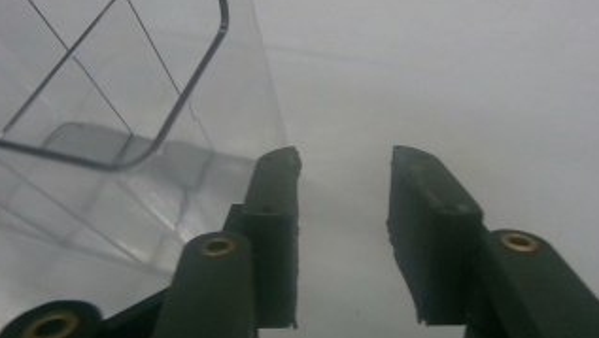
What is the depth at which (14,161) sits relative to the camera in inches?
3.63

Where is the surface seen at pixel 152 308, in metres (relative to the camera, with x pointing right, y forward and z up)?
(-0.024, 0.066, -0.023)

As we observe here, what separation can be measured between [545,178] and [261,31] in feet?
0.54

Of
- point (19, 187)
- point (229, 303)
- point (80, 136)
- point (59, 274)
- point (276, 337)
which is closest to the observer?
point (229, 303)

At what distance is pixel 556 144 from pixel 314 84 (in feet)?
0.37

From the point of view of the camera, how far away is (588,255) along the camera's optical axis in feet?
0.46

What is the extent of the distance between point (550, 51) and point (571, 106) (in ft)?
0.12

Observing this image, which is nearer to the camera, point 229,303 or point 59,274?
point 229,303

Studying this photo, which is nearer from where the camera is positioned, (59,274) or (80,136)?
(59,274)

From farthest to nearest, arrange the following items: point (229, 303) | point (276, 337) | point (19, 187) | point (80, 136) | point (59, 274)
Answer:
point (80, 136) > point (59, 274) > point (276, 337) > point (19, 187) > point (229, 303)

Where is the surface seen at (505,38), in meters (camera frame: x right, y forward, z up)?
(0.105, 0.207, 0.066)

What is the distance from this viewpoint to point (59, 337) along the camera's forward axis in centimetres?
5.5

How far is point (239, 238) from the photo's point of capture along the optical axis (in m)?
0.07

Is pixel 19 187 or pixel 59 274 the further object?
pixel 59 274

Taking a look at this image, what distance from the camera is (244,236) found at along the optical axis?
7.4 cm

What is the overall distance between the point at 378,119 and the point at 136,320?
5.76 inches

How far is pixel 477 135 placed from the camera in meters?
0.18

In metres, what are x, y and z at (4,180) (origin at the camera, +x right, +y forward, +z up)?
(-0.079, 0.113, -0.003)

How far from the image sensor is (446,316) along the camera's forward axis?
3.02 inches

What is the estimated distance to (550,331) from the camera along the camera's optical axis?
0.05m

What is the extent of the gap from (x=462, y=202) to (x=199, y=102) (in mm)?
58

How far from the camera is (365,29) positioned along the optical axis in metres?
0.22

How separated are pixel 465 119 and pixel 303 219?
0.282 ft
